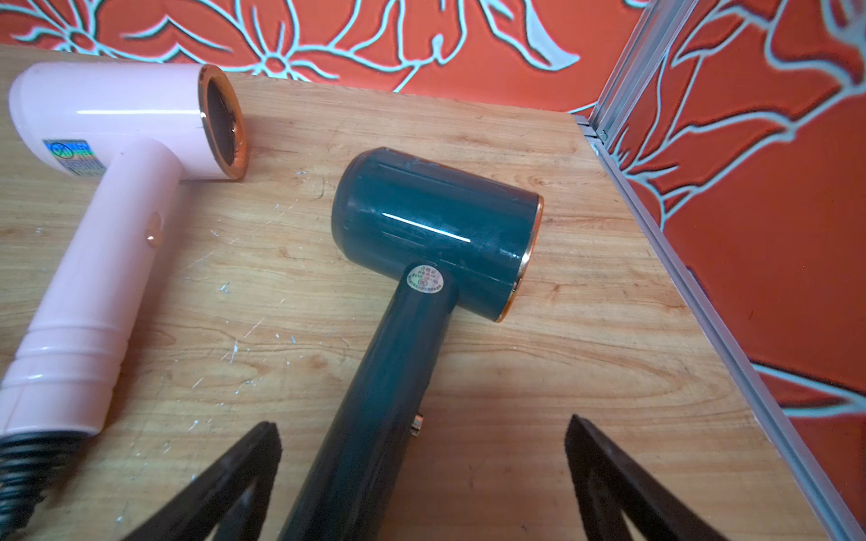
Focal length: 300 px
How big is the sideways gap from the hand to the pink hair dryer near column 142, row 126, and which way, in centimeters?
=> That's 18.7 cm to the left.
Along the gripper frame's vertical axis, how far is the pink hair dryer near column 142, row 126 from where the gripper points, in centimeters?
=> For the arm to point straight at the pink hair dryer near column 142, row 126, its up/down shift in gripper coordinates is 7.4 cm up.
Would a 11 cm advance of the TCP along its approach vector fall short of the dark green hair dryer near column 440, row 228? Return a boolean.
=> False
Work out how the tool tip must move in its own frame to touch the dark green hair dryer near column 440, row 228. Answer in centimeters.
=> It's 0.7 cm to the right, 3.4 cm up and 8.2 cm forward.
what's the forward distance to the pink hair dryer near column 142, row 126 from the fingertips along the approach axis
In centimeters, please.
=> Still 15.1 cm.
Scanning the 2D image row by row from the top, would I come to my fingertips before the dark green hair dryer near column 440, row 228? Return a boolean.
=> False.
